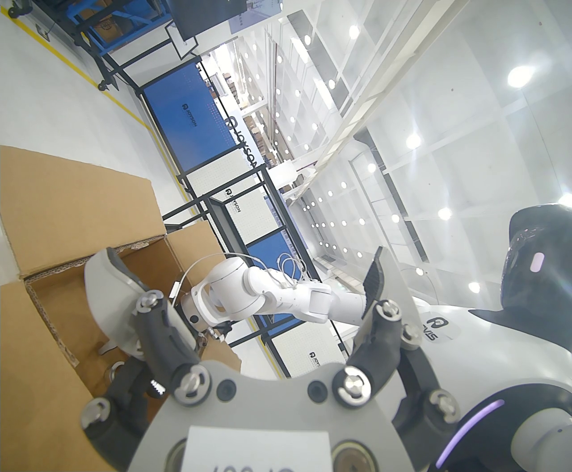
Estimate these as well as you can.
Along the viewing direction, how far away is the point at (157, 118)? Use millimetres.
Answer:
approximately 3069 mm
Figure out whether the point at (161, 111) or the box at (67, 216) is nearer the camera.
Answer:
the box at (67, 216)
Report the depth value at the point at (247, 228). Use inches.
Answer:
approximately 129.9 in
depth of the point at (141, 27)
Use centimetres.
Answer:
approximately 222.3 cm
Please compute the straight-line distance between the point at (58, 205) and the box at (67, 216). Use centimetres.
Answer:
approximately 1.4 cm
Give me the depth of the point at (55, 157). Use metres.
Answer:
approximately 0.222 m
